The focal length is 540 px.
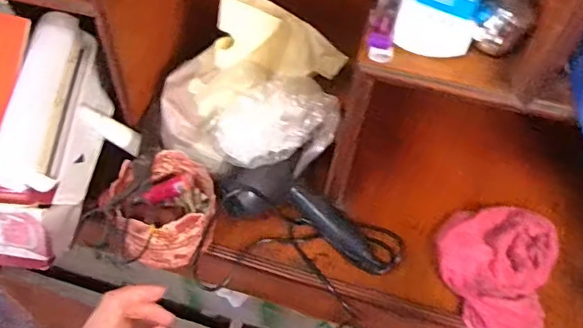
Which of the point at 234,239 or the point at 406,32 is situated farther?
the point at 234,239

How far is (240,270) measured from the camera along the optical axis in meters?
0.789

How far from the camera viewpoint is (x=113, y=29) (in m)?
0.648

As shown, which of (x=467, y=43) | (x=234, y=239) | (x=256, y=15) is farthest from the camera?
(x=234, y=239)

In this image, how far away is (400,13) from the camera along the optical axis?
0.525 m

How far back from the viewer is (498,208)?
752 millimetres

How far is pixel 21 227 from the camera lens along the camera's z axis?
1.938 ft

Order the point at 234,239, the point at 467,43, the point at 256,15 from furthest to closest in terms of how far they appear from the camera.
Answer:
the point at 234,239 → the point at 256,15 → the point at 467,43

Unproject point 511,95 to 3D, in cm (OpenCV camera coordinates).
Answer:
(19.6, -6.1, 50.5)

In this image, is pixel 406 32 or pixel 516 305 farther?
pixel 516 305

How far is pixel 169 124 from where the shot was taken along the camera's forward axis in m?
0.698

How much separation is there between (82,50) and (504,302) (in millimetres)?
630

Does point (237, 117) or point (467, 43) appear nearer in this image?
point (467, 43)

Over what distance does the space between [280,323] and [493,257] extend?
45.1cm

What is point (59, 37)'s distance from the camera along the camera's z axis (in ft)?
2.217

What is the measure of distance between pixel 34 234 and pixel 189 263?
0.185 m

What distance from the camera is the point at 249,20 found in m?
0.649

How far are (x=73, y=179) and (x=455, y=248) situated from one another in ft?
1.597

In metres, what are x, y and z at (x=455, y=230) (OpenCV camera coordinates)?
(0.214, 0.089, 0.728)

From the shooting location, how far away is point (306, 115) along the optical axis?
2.116 ft

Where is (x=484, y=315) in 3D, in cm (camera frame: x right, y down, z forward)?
(22.7, 18.1, 65.7)

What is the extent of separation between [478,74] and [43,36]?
51.7 centimetres

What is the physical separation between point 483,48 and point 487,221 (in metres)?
0.298
